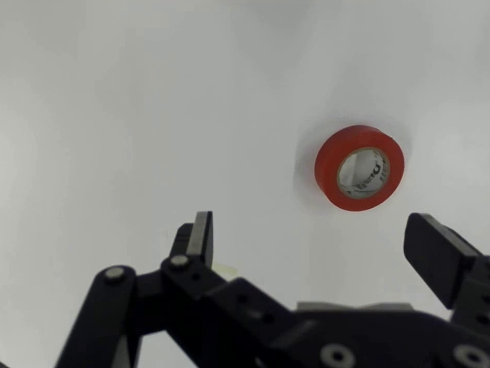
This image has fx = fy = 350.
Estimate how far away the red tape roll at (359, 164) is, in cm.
26.0
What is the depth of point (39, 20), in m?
0.221
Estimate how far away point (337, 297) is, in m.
0.340
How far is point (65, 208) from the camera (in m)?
0.271
